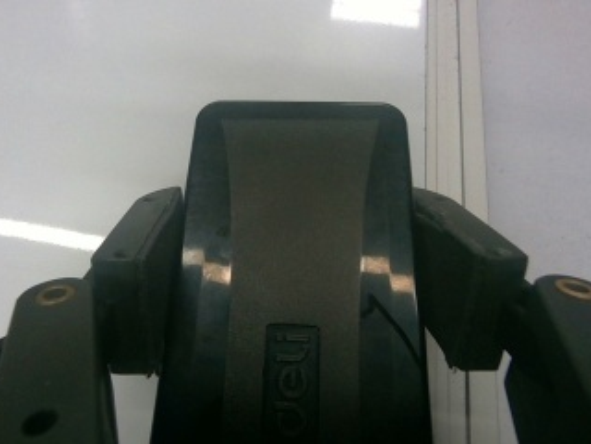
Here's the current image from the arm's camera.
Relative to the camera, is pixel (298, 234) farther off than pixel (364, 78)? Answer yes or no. No.
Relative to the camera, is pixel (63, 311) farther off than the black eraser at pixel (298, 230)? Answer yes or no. No.
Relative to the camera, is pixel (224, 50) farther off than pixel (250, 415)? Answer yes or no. Yes.
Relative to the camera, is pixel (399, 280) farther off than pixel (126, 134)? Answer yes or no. No.
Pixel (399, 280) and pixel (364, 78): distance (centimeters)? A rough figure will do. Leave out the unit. 9
